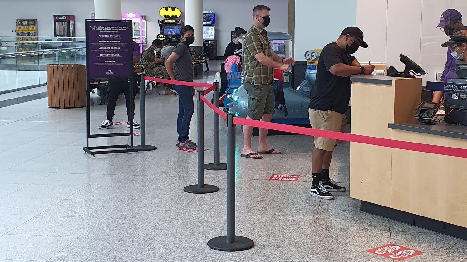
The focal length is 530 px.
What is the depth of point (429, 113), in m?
3.98
